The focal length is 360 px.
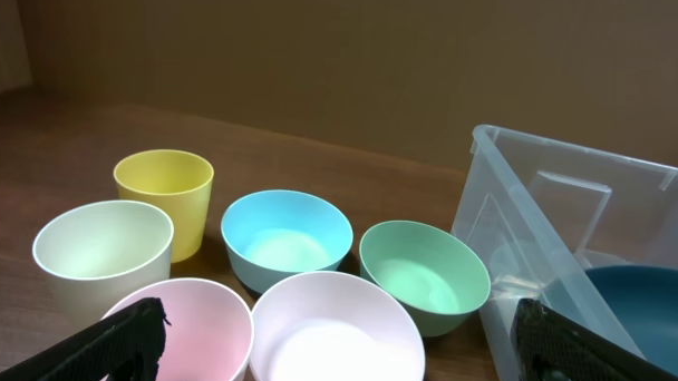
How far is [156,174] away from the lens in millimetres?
331

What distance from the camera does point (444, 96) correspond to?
1.875 feet

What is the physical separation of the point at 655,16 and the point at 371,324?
579 millimetres

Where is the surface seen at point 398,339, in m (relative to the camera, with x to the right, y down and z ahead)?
(0.044, 0.108, 0.264)

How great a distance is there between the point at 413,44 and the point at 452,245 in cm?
32.6

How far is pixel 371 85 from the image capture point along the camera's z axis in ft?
1.88

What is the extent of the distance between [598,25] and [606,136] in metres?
0.18

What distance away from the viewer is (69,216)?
0.770ft

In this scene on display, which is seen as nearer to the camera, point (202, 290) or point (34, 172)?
point (202, 290)

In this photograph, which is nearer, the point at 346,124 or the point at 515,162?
the point at 515,162

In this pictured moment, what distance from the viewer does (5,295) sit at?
0.885 feet

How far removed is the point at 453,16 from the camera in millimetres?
515

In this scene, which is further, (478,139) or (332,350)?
(478,139)

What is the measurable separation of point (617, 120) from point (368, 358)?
22.35 inches

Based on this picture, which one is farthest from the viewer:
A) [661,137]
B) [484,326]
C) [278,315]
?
[661,137]

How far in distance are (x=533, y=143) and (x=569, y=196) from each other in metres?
0.09

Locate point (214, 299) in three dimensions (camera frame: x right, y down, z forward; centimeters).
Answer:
(-7.2, 6.3, 21.1)

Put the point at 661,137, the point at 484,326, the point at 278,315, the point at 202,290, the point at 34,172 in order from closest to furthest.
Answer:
the point at 202,290 < the point at 278,315 < the point at 484,326 < the point at 34,172 < the point at 661,137

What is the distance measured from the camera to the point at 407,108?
23.09 inches

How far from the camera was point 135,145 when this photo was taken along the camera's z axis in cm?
50.0

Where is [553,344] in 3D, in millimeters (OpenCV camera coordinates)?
(46, 33, 77)

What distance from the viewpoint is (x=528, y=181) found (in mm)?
432

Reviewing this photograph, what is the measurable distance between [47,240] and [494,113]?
1.900 ft
